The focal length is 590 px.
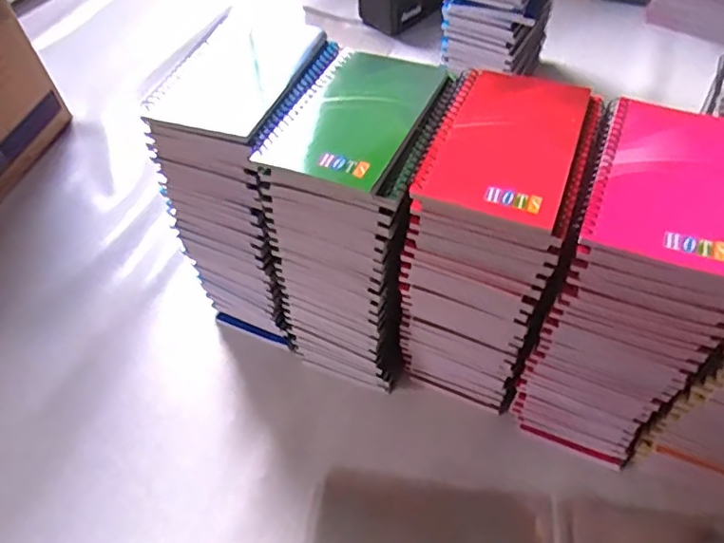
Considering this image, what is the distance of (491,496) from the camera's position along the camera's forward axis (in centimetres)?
45.2

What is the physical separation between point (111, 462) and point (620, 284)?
0.41m

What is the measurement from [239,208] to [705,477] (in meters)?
0.41

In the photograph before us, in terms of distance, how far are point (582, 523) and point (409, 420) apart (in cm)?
15.1

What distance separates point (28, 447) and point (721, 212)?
0.54 m

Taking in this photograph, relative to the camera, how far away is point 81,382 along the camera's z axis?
53.0cm

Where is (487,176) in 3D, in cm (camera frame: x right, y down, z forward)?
(7.2, -5.5, 34.2)

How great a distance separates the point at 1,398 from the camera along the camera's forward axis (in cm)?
51.8

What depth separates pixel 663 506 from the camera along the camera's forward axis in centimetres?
45.1

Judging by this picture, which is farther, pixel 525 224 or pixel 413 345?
pixel 413 345

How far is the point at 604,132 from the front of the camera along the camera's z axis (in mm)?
363

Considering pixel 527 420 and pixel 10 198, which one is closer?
pixel 527 420

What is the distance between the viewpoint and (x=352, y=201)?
0.36 meters

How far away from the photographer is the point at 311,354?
52.1 centimetres

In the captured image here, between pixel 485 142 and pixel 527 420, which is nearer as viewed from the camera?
pixel 485 142

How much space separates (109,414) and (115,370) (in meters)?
0.04

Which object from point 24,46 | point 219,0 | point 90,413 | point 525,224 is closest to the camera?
point 525,224

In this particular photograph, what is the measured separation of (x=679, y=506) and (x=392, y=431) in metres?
0.22

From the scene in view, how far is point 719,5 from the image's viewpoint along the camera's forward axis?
0.76m

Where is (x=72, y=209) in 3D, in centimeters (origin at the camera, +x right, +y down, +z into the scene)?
(-32.6, -7.0, 66.9)

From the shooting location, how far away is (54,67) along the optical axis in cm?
85.0

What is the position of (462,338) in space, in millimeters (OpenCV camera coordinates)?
(74, 49, 438)

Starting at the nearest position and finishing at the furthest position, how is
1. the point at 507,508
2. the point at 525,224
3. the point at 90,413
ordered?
the point at 525,224 → the point at 507,508 → the point at 90,413
